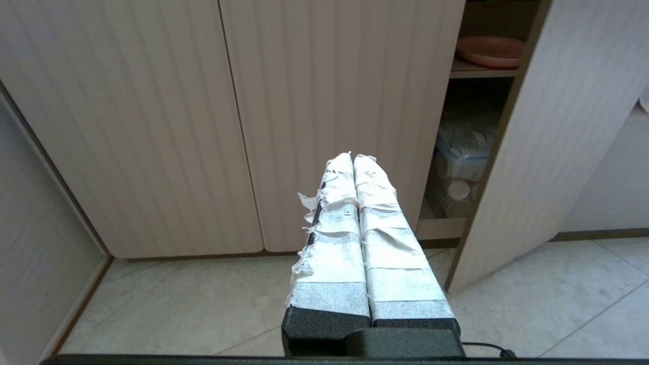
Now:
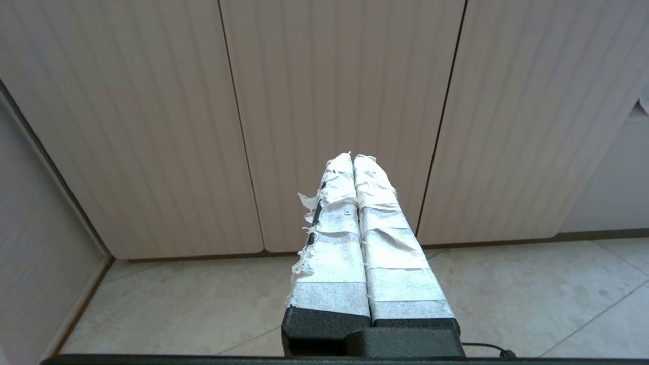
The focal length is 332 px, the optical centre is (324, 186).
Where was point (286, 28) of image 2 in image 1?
[286, 27]
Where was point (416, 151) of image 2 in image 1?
[416, 150]
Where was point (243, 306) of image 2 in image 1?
[243, 305]
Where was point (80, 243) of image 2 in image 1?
[79, 242]
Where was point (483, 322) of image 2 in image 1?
[483, 322]
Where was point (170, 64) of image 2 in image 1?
[169, 63]
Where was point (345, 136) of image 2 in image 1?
[345, 135]
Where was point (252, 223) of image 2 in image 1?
[251, 222]
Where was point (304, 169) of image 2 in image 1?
[304, 168]
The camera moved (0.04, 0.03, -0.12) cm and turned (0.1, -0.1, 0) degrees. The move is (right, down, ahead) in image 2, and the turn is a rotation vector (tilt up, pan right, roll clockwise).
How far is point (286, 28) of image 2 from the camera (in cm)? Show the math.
Same point in image 1: (286, 27)
Lens distortion: small
Corrected for the turn = (286, 27) rotated by (-0.1, 0.1, 0) degrees = (287, 28)
Shift in x = 287 - 286 = 1 px, too small to triangulate
Depth ≈ 57.2 cm
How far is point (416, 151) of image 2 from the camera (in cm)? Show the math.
Same point in image 1: (416, 150)
Lens distortion: small
Corrected for the turn = (416, 150) rotated by (-0.1, 0.1, 0) degrees = (417, 151)
Shift in x = 417 - 416 = 1 px, too small to triangulate
Depth ≈ 74.8 cm
